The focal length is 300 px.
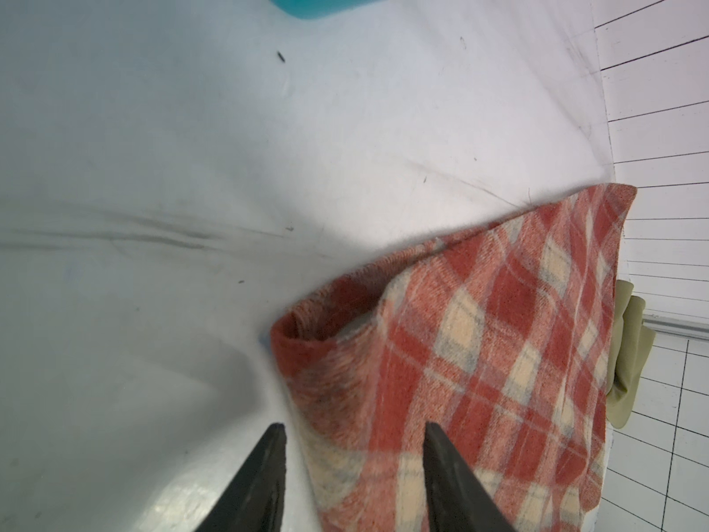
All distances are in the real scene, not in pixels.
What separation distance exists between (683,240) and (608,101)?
0.979 feet

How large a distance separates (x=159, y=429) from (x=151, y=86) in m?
0.087

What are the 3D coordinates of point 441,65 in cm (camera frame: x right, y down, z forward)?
(4.3, -9.4, 15.1)

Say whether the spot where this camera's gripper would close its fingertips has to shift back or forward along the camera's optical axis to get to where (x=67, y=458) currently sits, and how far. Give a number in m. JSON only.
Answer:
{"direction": "back", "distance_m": 0.023}

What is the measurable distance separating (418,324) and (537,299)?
0.157 metres

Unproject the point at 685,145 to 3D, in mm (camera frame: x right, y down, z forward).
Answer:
(435, -149, 403)

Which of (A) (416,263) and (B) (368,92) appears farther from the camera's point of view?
(A) (416,263)

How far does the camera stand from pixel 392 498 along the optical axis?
0.138 metres

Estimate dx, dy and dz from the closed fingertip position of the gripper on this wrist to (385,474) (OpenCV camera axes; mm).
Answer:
(17, 36, 40)

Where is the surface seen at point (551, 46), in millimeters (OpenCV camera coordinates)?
(156, -164, 243)

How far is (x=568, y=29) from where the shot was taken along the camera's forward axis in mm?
265

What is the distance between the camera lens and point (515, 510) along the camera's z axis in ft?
0.806

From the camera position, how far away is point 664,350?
2.341ft

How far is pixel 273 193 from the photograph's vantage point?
3.92 inches

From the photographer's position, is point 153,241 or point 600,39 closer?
point 153,241

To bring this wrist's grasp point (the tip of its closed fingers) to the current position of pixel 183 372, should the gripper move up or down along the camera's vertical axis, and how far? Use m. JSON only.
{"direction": "up", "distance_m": 0.022}

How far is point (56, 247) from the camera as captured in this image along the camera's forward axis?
0.066 metres

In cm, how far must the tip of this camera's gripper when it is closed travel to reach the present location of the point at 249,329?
4.5

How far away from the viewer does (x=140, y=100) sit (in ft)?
0.242

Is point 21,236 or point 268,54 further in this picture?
point 268,54

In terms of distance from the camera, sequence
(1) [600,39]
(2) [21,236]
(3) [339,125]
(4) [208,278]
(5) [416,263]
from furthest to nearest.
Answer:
(1) [600,39], (5) [416,263], (3) [339,125], (4) [208,278], (2) [21,236]

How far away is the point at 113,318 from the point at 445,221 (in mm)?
152

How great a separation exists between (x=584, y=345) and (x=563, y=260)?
12.9 cm

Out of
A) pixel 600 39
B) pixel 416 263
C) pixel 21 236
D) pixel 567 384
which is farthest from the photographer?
pixel 600 39

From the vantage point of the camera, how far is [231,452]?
3.90 inches

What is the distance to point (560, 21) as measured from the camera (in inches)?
9.83

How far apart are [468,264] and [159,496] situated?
16.6cm
